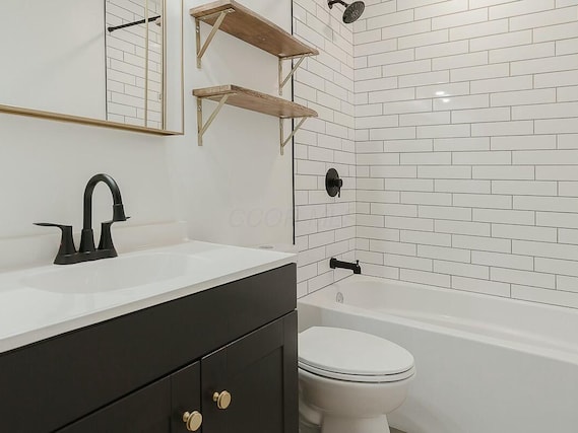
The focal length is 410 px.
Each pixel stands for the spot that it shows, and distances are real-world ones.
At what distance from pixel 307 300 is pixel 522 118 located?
1.60 m

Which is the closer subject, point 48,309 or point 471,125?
point 48,309

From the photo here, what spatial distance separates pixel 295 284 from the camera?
124 centimetres

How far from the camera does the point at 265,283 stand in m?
1.11

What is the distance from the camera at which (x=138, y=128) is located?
1.35 m

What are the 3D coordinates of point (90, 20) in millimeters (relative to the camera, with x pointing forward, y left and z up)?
(1241, 603, 597)

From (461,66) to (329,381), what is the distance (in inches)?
79.7

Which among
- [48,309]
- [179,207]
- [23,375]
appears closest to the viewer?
[23,375]

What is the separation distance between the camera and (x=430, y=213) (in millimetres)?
2609

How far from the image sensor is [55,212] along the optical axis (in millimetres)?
1171

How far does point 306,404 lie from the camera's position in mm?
1639

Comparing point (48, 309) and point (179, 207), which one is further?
point (179, 207)

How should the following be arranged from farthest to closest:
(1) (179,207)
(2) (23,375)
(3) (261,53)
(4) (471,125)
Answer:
(4) (471,125), (3) (261,53), (1) (179,207), (2) (23,375)

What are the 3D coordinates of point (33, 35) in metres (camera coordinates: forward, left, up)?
(1.10, 0.69, 0.49)

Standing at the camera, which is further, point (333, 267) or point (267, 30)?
point (333, 267)

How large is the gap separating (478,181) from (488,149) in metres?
0.19

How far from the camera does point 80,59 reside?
47.6 inches

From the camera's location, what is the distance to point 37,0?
111 centimetres

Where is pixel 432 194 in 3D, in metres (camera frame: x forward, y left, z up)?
(2.60, -0.92, 0.14)

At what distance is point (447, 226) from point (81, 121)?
7.01 ft

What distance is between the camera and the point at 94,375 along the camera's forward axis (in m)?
0.69

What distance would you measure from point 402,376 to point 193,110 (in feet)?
4.22

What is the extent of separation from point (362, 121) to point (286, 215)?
109 centimetres
